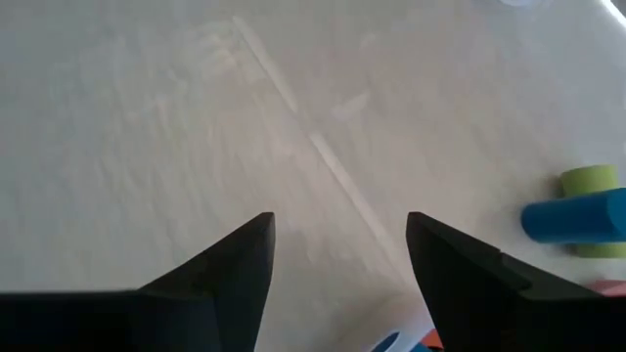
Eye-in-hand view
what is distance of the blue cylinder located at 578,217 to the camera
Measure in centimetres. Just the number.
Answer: 18.7
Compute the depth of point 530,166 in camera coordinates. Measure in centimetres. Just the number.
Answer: 24.0
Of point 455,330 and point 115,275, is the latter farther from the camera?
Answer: yes
